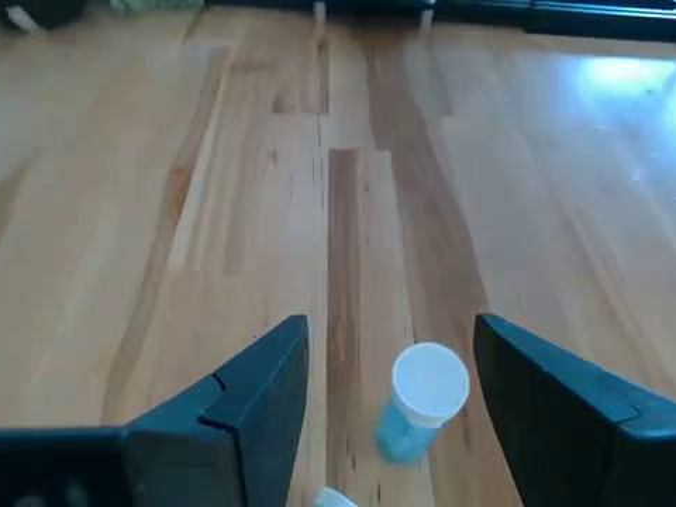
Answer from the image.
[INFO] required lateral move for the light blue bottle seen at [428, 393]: Right
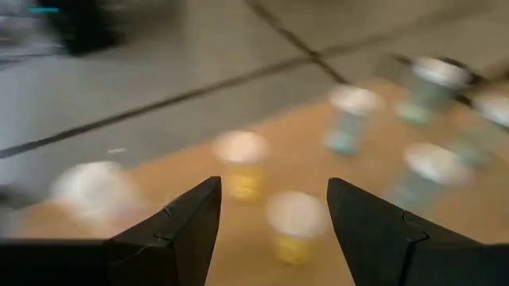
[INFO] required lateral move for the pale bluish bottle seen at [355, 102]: Right
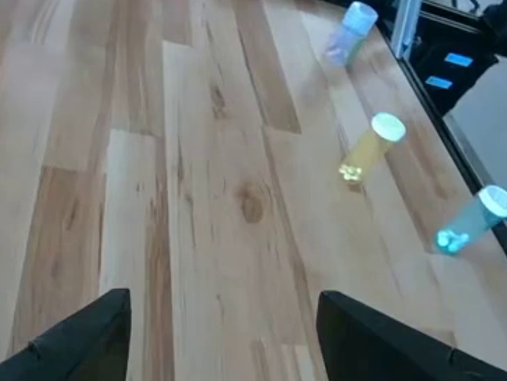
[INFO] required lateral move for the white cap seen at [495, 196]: Right
